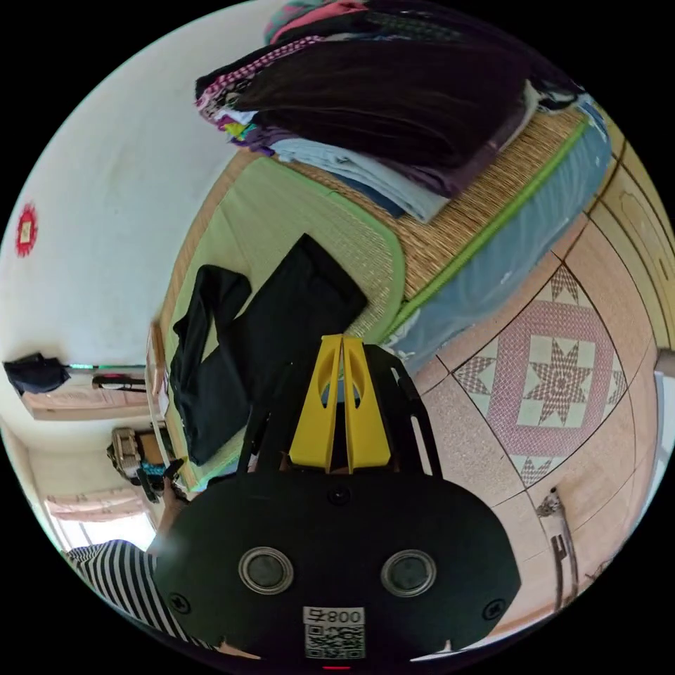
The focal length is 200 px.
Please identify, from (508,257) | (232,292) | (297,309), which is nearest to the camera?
(508,257)

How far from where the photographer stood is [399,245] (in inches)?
7.66

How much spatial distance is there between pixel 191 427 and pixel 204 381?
0.800 ft

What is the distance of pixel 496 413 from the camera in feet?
1.742

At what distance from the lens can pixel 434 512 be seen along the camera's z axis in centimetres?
3.9

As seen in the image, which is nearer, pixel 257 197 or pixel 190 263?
pixel 257 197

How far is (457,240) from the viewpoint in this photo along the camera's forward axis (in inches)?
6.35

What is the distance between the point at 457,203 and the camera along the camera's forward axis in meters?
0.158

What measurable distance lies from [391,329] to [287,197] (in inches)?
12.69

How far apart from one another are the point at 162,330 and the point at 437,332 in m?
1.213

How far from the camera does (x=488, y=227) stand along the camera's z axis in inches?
5.60

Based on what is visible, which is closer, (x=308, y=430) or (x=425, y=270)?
(x=308, y=430)

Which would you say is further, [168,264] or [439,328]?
[168,264]

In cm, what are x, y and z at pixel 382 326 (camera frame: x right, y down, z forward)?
(4.5, -1.9, 20.3)

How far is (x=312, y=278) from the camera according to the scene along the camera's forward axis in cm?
25.5

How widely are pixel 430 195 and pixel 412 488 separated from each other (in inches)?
8.54

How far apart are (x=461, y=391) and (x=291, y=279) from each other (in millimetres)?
643

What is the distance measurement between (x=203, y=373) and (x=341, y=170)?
531 mm

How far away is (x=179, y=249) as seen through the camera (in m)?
0.690

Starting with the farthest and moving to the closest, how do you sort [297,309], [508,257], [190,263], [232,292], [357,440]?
[190,263] → [232,292] → [297,309] → [508,257] → [357,440]

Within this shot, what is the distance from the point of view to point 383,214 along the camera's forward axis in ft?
0.684

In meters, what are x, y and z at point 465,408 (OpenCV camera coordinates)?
(0.441, 0.219, 0.589)

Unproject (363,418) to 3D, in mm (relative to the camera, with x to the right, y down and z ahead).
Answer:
(9, 28, 72)
